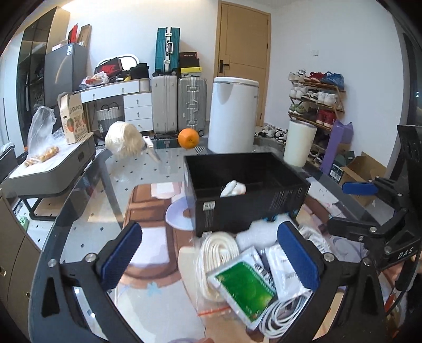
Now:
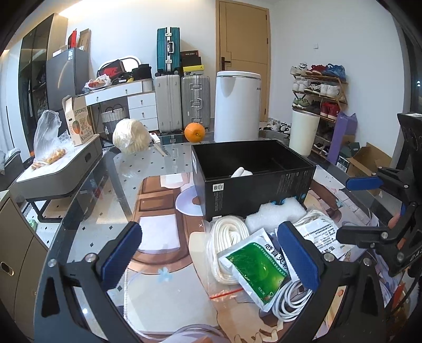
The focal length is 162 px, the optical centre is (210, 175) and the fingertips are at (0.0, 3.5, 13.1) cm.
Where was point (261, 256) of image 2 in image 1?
[250, 276]
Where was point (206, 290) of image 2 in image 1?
[194, 307]
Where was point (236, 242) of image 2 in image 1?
[226, 260]
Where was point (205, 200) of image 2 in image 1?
[195, 215]
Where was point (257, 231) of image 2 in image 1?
[247, 249]
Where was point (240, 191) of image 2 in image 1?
[231, 207]
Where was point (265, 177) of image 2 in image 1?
[258, 195]
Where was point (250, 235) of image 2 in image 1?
[240, 254]
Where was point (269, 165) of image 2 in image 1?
[263, 178]
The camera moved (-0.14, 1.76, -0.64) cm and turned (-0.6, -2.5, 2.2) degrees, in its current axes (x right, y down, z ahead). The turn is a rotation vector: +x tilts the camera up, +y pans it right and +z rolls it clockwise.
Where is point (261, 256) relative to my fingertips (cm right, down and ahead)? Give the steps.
Same point in image 1: (250, 276)
Lens distortion: too large to triangulate
Estimated depth ~ 14.8 cm
Right of the camera ~ 5.4 cm
Down from the camera ~ 8.4 cm
From the fingertips = (right, down, depth) - fingertips = (5.4, 8.4, 14.8) - (0.0, 3.5, 13.1) = (5.4, 4.9, 1.7) cm
If I closed now, would that point be between the fingertips? no
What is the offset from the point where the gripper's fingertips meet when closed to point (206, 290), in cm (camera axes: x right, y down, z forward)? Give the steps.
Same point in image 1: (194, 307)
Lens distortion: too large to triangulate
Estimated depth ~ 13.6 cm
Right of the camera ~ -0.4 cm
Down from the camera ~ 11.9 cm
From the fingertips = (right, down, depth) - fingertips = (-0.4, 11.9, 13.6) - (0.0, 3.5, 13.1) = (-0.4, 8.4, 0.5) cm
If I closed now, would that point be between the fingertips? no
